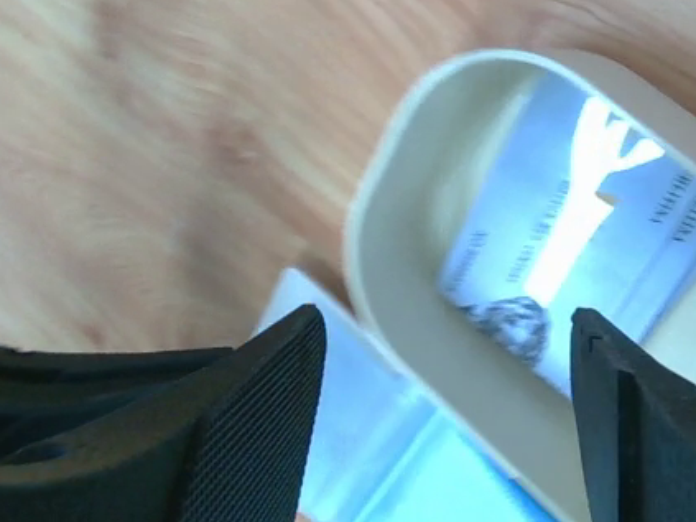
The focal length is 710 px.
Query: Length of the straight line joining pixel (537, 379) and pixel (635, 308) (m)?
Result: Roughly 0.044 m
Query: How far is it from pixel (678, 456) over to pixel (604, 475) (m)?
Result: Roughly 0.038 m
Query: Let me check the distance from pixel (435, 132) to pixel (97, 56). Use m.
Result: Roughly 0.206 m
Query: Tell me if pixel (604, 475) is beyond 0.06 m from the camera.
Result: Yes
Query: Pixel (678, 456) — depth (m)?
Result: Roughly 0.069 m
